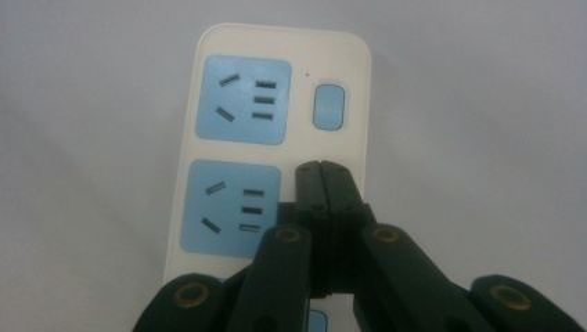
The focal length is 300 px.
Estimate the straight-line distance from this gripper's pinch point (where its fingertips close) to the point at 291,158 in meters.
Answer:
0.013

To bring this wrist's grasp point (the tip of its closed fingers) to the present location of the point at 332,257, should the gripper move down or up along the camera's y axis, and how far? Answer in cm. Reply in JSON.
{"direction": "down", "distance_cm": 1.7}

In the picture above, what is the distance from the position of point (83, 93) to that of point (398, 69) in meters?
0.156

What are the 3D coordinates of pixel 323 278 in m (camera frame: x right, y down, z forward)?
(0.008, 0.030, 0.079)

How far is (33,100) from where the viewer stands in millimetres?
148

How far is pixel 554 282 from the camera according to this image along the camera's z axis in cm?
13.5

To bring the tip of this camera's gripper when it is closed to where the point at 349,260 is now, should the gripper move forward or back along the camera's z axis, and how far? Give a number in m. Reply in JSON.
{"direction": "back", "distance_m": 0.035}

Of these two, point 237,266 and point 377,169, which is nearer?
point 237,266

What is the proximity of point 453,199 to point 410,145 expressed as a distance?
0.105 ft

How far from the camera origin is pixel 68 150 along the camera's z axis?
145mm

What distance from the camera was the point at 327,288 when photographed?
79 mm

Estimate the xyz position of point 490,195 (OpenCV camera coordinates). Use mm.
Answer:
(93, 14, 140)

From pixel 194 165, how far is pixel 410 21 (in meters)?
0.127

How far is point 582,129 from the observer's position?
5.68 inches

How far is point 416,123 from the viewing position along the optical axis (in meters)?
0.145

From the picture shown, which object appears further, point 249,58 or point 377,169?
point 377,169

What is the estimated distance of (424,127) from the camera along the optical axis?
145 mm

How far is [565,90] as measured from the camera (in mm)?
147

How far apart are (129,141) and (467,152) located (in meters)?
0.163

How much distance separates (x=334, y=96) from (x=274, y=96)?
2.3 centimetres

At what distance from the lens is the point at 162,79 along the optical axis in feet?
0.489

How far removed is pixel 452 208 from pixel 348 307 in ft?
0.254

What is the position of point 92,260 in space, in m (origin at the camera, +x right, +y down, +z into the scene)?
(-0.093, 0.044, 0.138)

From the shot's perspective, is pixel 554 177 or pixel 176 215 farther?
pixel 554 177

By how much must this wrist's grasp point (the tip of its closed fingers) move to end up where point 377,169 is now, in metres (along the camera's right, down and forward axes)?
(0.031, -0.005, 0.030)
